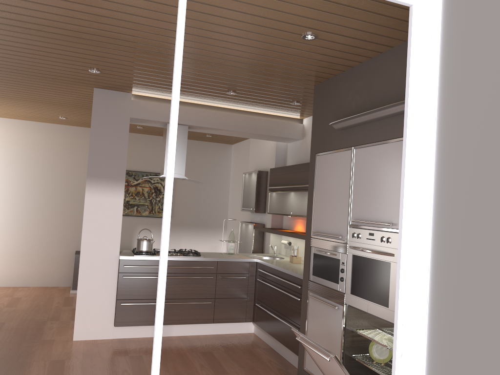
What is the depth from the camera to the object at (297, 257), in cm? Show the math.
Edge pixels: (297, 247), (297, 263)
Actual span across the line of sight ≈ 19.1 cm
Apparent span = 263 − 247 = 16 px
Focal length ≈ 430 px
Depth = focal length × actual span ÷ apparent span = 430 × 19.1 ÷ 16 = 513.3 cm
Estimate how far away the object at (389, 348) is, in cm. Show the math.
Edge pixels: (391, 336), (389, 358)
Actual span across the line of sight ≈ 16.6 cm
Apparent span = √((391 − 389)² + (358 − 336)²) = 22 px
Depth = focal length × actual span ÷ apparent span = 430 × 16.6 ÷ 22 = 324.5 cm
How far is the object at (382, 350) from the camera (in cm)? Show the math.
Edge pixels: (373, 347), (388, 353)
Actual span across the line of sight ≈ 12.4 cm
Apparent span = √((388 − 373)² + (353 − 347)²) = 16 px
Depth = focal length × actual span ÷ apparent span = 430 × 12.4 ÷ 16 = 333.2 cm
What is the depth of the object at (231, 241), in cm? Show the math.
Edge pixels: (232, 229), (231, 254)
Actual span across the line of sight ≈ 31.6 cm
Apparent span = √((232 − 231)² + (254 − 229)²) = 25 px
Depth = focal length × actual span ÷ apparent span = 430 × 31.6 ÷ 25 = 543.5 cm
